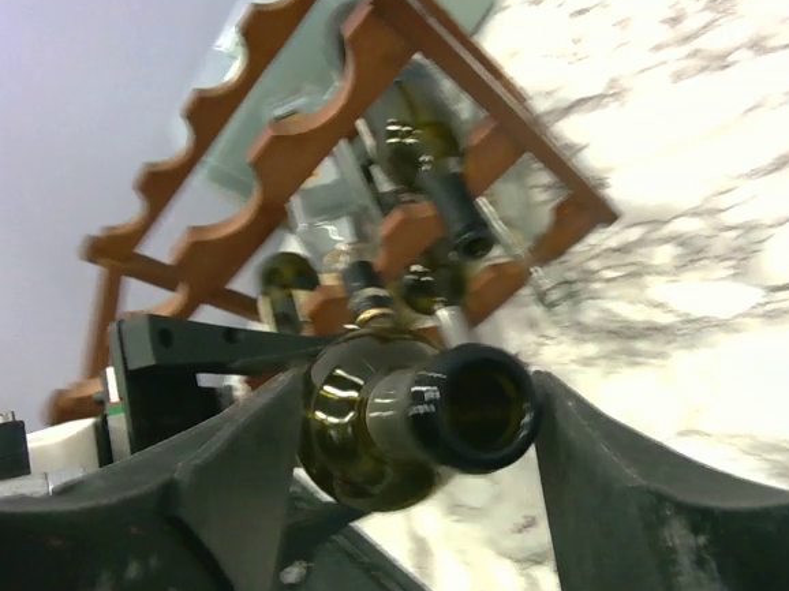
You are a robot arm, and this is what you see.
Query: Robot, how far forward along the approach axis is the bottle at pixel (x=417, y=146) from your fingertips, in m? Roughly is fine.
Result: about 0.26 meters
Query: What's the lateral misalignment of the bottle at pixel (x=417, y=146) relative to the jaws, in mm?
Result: 10 millimeters to the left
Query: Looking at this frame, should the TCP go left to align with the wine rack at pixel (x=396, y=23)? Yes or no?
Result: yes
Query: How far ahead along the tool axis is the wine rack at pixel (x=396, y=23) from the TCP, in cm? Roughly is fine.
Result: about 22 centimeters
